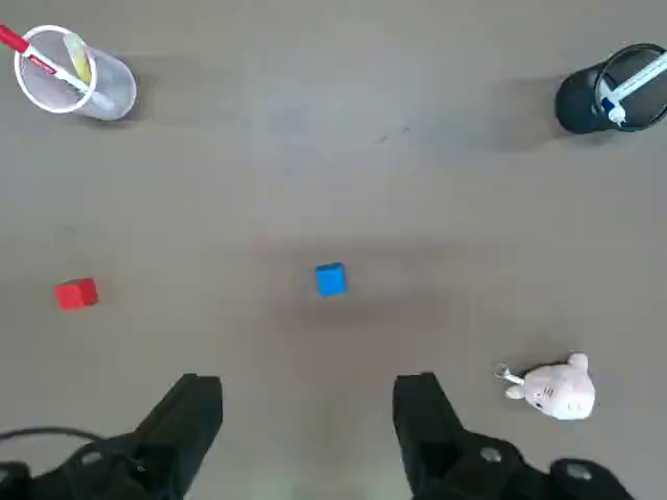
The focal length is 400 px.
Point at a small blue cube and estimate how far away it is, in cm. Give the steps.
Pixel: (329, 275)
Endpoints: (328, 263), (333, 294)
Apparent span = sqrt((333 - 328)**2 + (294 - 263)**2) = 31 px
Actual span ~ 4.3 cm
Depth = focal length * actual span / apparent span = 400 * 4.3 / 31 = 55.5 cm
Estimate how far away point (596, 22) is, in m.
0.51
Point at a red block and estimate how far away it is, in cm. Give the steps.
Pixel: (75, 294)
Endpoints: (73, 280), (79, 307)
Apparent span = sqrt((79 - 73)**2 + (307 - 280)**2) = 28 px
Actual span ~ 3.8 cm
Depth = focal length * actual span / apparent span = 400 * 3.8 / 28 = 54.3 cm
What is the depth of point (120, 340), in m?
0.61
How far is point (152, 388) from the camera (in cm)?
62.3
